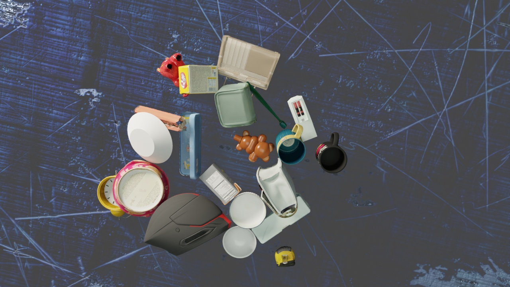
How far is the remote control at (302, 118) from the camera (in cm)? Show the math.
Opposite edges: (293, 96), (310, 139)
Physical span parallel to the image plane: about 14.3 cm
Span in pixels = sqrt((310 - 293)^2 + (139 - 96)^2) = 46 px
Focal length: about 370 px
Depth = focal length * physical span / span in pixels = 370 * 14.3 / 46 = 115.0 cm
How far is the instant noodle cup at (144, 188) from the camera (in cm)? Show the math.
Opposite edges: (140, 160), (140, 216)
Physical span parallel to the image plane: about 17.7 cm
Span in pixels = 216 - 160 = 56 px
Depth = focal length * physical span / span in pixels = 370 * 17.7 / 56 = 116.9 cm
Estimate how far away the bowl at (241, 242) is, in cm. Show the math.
Opposite edges: (222, 242), (256, 242)
Physical span parallel to the image plane: about 11.4 cm
Span in pixels = 256 - 222 = 34 px
Depth = focal length * physical span / span in pixels = 370 * 11.4 / 34 = 124.1 cm
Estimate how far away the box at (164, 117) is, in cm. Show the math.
Opposite edges: (134, 111), (186, 125)
Physical span parallel to the image plane: about 16.7 cm
Span in pixels = sqrt((186 - 134)^2 + (125 - 111)^2) = 54 px
Depth = focal length * physical span / span in pixels = 370 * 16.7 / 54 = 114.4 cm
